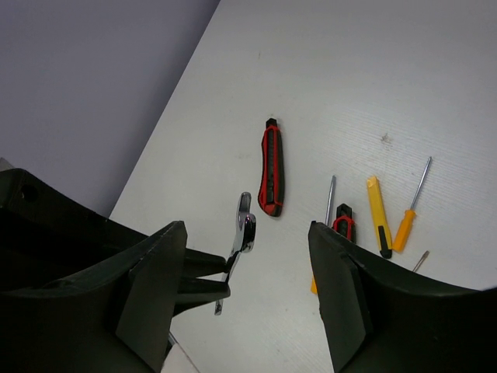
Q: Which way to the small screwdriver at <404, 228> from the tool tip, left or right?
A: Right for the small screwdriver at <404, 228>.
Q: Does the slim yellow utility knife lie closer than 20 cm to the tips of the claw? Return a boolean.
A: False
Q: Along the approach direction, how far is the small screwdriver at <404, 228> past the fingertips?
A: The small screwdriver at <404, 228>: 11.3 cm.
